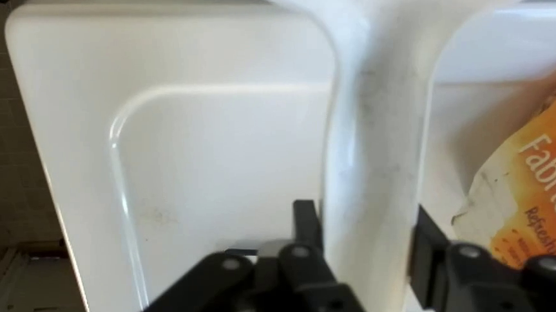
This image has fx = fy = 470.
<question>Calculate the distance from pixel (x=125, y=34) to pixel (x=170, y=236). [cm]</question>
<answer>about 12.1 cm</answer>
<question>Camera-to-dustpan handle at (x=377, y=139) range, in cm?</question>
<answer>about 15.4 cm</answer>
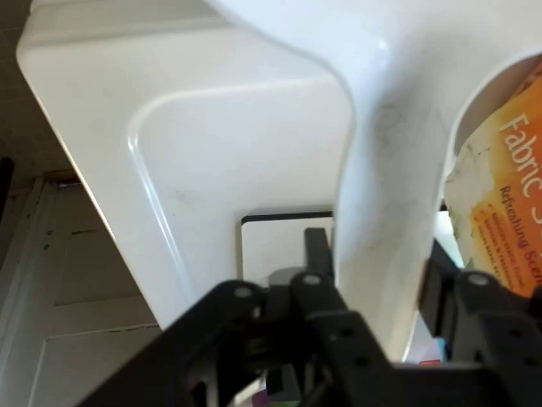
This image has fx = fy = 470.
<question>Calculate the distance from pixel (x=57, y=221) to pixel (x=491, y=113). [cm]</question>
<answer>about 143.3 cm</answer>
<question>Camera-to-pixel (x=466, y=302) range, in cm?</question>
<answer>about 11.5 cm</answer>
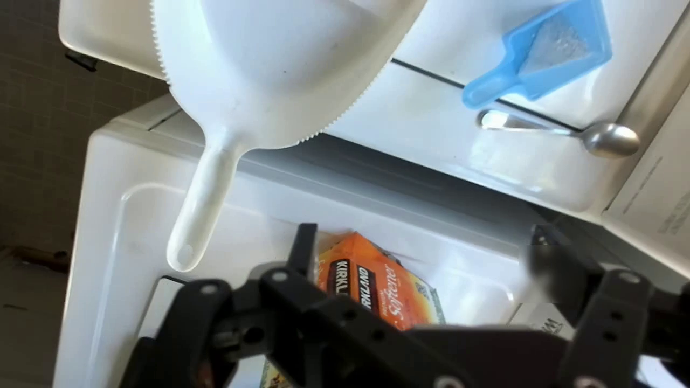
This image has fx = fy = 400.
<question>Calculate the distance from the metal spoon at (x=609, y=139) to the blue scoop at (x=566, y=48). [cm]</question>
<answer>about 11.6 cm</answer>
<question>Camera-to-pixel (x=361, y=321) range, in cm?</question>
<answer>about 8.9 cm</answer>
